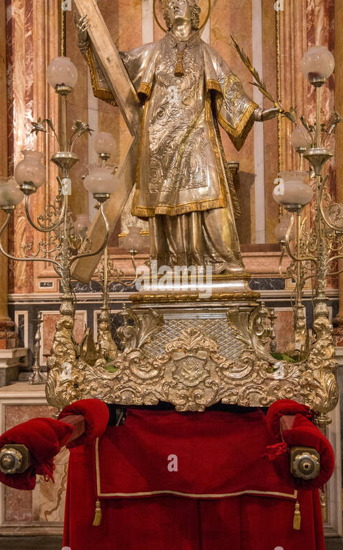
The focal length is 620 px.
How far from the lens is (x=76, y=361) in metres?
2.37

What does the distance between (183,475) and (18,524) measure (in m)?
2.05

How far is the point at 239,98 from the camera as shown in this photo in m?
2.96

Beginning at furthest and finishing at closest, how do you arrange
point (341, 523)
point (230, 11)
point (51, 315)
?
point (230, 11) > point (51, 315) > point (341, 523)

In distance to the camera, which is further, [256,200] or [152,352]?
[256,200]

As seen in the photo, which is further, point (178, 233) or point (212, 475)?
point (178, 233)

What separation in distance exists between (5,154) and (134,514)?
3.52m

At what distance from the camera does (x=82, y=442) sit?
198 centimetres

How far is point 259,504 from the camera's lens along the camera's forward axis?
211 centimetres

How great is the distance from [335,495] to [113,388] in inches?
79.2

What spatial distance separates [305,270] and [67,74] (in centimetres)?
193

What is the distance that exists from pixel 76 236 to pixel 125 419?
112 cm

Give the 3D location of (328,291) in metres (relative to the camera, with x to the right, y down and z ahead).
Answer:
(1.22, 0.13, 4.78)

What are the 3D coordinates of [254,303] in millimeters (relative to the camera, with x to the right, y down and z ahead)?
(349, 123, 2596)

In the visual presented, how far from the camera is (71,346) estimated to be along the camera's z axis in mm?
2381

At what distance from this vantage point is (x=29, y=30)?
5.10 metres

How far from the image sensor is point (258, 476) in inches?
82.5

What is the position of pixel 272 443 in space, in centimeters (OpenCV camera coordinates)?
(35, 58, 210)

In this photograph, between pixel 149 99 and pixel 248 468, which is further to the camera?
pixel 149 99

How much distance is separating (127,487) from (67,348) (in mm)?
578

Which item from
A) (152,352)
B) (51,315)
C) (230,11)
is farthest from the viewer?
(230,11)

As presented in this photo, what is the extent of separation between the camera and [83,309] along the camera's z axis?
4.85 meters

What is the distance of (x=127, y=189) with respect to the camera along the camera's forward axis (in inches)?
120
